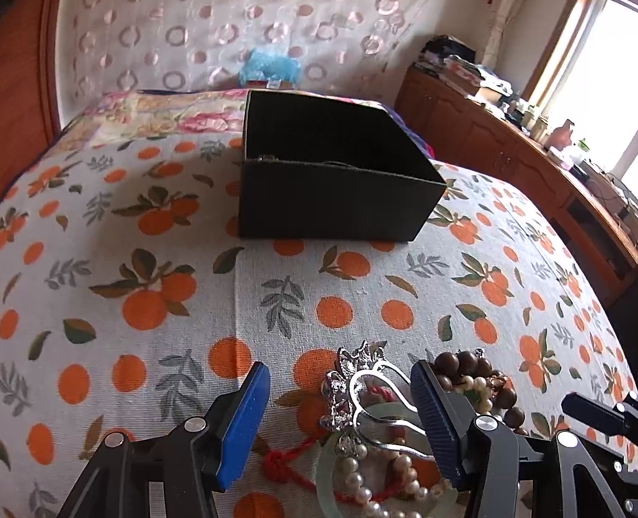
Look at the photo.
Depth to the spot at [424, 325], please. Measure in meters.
It's roughly 0.17 meters from the lens.
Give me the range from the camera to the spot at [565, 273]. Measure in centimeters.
Estimated at 27 centimeters.
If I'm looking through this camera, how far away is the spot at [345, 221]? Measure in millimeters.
The spot at [345, 221] sits about 185 millimeters away.
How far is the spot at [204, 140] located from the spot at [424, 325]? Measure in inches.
Around 10 inches, point to point.
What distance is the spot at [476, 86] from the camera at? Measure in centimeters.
130 centimeters or so.
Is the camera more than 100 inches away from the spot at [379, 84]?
no
